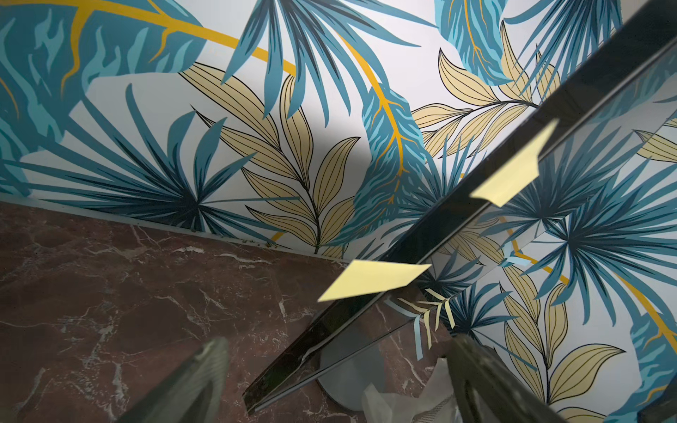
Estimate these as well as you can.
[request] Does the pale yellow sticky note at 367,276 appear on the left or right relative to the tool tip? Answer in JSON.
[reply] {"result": "right"}
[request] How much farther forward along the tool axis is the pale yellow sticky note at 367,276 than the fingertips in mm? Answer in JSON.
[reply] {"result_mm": 6}
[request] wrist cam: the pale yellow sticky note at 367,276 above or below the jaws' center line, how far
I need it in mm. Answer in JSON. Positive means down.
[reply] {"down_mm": -28}
